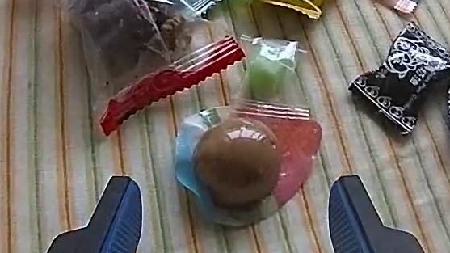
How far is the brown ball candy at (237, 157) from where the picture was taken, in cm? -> Approximately 14.4 cm.
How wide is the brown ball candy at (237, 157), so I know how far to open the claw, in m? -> Approximately 0.026 m.
